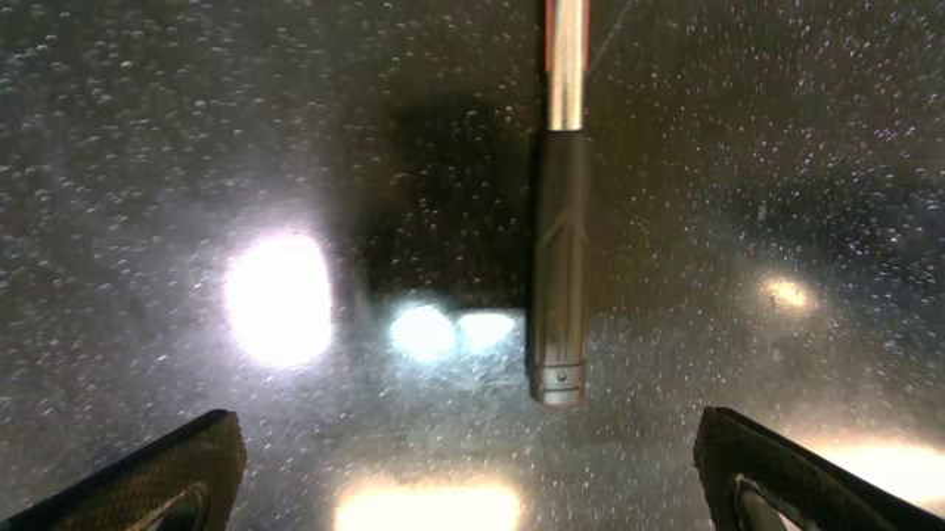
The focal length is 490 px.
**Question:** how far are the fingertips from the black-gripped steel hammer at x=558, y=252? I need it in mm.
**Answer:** approx. 53mm

